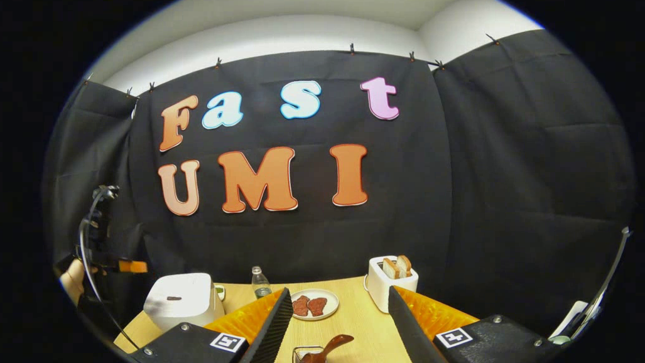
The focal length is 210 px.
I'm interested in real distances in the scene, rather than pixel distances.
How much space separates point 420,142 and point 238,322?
3.511 ft

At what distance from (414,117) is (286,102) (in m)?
0.653

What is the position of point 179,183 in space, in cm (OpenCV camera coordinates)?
(-75.1, -1.4, 86.6)

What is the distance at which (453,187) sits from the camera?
89.4 cm

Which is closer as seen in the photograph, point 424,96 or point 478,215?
point 478,215

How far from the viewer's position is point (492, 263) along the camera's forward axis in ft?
1.912

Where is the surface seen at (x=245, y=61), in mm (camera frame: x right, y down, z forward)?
(-450, -792, 902)

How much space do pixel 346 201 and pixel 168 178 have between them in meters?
0.961

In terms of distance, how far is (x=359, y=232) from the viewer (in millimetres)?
920

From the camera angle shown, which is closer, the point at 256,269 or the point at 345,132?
the point at 256,269

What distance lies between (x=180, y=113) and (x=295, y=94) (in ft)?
2.178

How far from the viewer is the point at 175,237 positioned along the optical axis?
861mm

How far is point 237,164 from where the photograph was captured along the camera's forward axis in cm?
88.1

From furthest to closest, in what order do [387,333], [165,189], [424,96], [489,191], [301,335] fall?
1. [424,96]
2. [165,189]
3. [489,191]
4. [301,335]
5. [387,333]

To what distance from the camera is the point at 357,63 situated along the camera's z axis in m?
0.937

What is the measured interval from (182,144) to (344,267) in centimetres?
111.5

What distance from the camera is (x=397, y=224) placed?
0.935 m

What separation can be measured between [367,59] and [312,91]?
1.370 ft

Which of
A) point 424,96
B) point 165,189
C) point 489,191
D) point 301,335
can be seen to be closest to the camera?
point 301,335

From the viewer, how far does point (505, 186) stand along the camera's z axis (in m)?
0.588

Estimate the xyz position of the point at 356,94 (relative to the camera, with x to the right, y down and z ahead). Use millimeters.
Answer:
(160, -504, 930)

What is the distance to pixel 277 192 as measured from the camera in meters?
0.894

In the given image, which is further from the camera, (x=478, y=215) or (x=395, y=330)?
(x=478, y=215)
